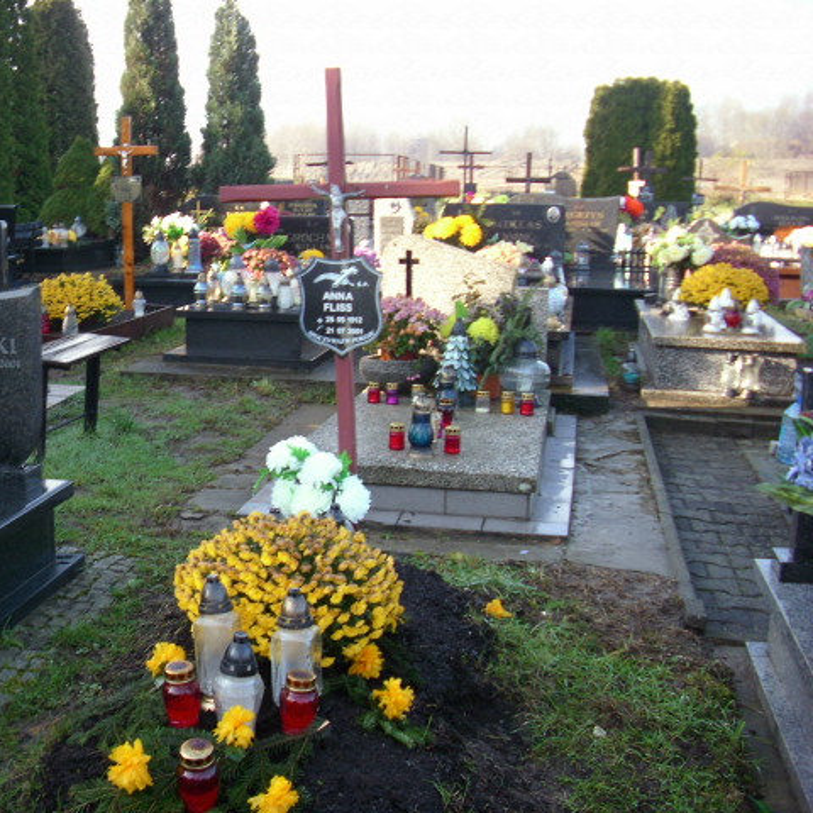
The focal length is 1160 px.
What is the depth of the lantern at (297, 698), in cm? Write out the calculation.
Edge pixels: (299, 670), (299, 734)
Real span ≈ 12.6 cm
Span in pixels = 734 − 670 = 64 px
Depth = focal length × real span / span in pixels = 1160 × 12.6 / 64 = 228.4 cm
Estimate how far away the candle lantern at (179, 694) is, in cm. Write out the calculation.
Edge pixels: (178, 660), (185, 728)
Real span ≈ 14.1 cm
Span in pixels = √((185 − 178)² + (728 − 660)²) = 68 px
Depth = focal length × real span / span in pixels = 1160 × 14.1 / 68 = 240.5 cm
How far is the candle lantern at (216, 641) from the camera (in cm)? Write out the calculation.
Edge pixels: (214, 574), (204, 710)
Real span ≈ 28.2 cm
Span in pixels = √((214 − 204)² + (710 − 574)²) = 136 px
Depth = focal length × real span / span in pixels = 1160 × 28.2 / 136 = 240.5 cm
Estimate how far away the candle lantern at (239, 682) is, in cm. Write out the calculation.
Edge pixels: (241, 631), (244, 708)
Real span ≈ 15.5 cm
Span in pixels = √((244 − 241)² + (708 − 631)²) = 77 px
Depth = focal length × real span / span in pixels = 1160 × 15.5 / 77 = 233.5 cm
